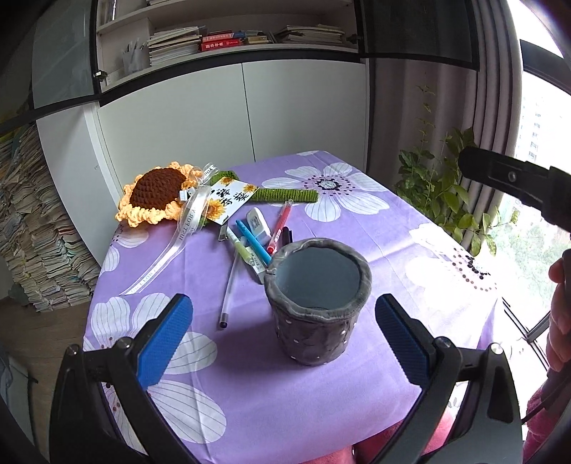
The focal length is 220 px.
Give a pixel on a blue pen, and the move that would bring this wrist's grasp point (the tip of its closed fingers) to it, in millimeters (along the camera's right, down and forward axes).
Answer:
[254, 243], offset (-44, -21, 170)

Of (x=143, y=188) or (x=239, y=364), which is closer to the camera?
(x=239, y=364)

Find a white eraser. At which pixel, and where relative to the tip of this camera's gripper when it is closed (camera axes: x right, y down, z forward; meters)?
(258, 222), offset (-0.042, -0.050, 0.199)

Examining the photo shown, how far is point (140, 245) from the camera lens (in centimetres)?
34.0

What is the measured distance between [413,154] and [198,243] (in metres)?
0.651

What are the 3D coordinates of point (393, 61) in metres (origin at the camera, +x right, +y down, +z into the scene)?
(0.442, -0.710, 0.612)

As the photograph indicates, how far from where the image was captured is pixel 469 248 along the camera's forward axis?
0.579 m

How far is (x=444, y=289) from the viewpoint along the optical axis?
0.724 ft

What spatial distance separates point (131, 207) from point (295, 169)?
388 millimetres

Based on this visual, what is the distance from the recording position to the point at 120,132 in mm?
519

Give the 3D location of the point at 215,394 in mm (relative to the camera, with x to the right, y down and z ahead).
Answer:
(-67, 151, 156)

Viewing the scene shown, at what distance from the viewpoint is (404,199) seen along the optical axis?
0.541 metres

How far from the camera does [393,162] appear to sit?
865mm

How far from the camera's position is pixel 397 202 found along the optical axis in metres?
0.379

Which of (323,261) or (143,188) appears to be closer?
(323,261)

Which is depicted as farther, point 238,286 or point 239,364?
point 238,286

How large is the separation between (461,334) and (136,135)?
36.08 inches

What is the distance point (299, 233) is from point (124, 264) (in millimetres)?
308

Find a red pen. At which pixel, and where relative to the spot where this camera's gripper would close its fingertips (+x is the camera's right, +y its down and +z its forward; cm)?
[280, 226], offset (-0.9, -4.5, 20.1)

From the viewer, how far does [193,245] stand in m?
0.328

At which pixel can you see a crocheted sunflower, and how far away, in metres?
(155, 192), 0.359 metres

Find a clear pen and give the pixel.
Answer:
(231, 280)

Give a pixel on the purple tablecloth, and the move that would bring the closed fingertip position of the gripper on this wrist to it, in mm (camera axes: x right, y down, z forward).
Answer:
(392, 228), offset (170, -42, 192)
